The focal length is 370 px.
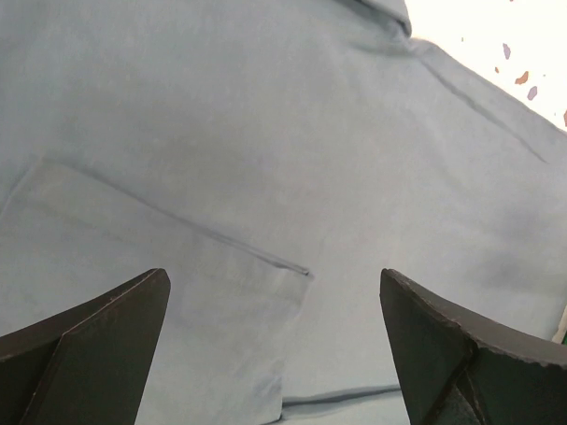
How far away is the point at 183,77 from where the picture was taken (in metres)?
0.20

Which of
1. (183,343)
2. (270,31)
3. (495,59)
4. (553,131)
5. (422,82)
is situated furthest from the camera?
(553,131)

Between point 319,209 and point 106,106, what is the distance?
0.15 metres

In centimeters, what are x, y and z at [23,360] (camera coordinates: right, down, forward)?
(-4.9, 2.8, 6.8)

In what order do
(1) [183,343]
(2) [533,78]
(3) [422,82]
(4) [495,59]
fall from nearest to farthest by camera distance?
(1) [183,343], (3) [422,82], (4) [495,59], (2) [533,78]

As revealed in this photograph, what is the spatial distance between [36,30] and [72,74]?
0.02m

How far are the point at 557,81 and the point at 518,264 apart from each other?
0.19m

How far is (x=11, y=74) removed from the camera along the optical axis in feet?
0.57

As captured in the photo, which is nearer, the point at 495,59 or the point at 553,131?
the point at 495,59

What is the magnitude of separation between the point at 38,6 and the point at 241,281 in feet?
0.60

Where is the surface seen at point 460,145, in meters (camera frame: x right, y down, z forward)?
(0.152, -0.058, 0.308)

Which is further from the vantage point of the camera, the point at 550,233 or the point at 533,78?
the point at 550,233

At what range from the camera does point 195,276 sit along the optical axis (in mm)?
235

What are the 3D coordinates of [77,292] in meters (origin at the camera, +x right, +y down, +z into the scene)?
(-0.118, 0.046, 0.208)

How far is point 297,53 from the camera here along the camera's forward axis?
22.8cm

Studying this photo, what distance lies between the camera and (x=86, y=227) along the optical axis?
20.2cm

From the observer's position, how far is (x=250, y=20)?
211 mm

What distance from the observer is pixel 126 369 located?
0.11m

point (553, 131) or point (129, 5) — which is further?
point (553, 131)

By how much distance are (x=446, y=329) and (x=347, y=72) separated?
202 mm

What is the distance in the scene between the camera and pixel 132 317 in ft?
0.38

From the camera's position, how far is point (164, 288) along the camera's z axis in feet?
0.48

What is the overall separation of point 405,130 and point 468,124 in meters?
0.07
